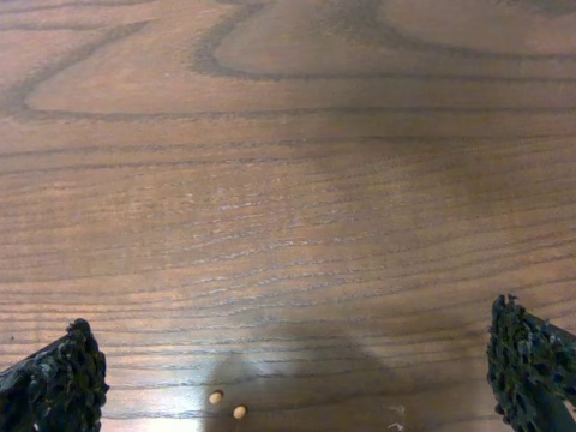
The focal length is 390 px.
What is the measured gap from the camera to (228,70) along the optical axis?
0.234m

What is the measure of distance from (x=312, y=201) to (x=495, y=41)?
0.434 ft

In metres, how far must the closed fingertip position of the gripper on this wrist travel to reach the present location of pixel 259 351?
0.131

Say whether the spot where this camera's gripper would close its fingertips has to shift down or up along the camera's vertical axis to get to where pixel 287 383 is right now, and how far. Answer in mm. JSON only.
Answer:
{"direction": "down", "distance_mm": 58}

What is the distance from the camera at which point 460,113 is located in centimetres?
21.2

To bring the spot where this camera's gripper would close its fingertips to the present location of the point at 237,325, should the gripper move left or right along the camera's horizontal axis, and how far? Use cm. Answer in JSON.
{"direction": "left", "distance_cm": 2.8}

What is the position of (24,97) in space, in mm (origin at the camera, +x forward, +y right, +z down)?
(254, -175, -79)

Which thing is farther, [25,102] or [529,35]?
[25,102]

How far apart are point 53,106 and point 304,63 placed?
0.165 meters

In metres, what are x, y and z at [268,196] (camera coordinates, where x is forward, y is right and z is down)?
(0.224, -0.011, -0.011)

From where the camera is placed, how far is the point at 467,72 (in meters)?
0.213

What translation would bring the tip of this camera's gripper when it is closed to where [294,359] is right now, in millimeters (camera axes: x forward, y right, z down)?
(120, 5, 45)

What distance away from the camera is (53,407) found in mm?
81

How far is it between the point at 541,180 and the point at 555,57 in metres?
0.067

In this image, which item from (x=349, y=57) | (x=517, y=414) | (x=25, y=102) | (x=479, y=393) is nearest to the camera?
(x=517, y=414)

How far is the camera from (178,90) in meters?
0.238

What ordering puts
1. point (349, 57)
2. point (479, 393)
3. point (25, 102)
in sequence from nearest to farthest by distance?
1. point (479, 393)
2. point (349, 57)
3. point (25, 102)

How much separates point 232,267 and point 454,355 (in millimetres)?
128

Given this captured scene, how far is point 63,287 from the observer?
24.0cm

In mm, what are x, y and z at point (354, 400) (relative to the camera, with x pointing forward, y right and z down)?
(208, 36, 99)

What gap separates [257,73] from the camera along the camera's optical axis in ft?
0.757

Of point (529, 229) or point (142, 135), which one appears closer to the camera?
point (529, 229)

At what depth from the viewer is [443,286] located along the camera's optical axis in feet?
0.676

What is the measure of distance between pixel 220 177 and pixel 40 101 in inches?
5.35

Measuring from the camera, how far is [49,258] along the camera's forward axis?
24.3cm

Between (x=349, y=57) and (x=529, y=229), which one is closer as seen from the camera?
(x=529, y=229)

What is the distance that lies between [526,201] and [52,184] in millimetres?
279
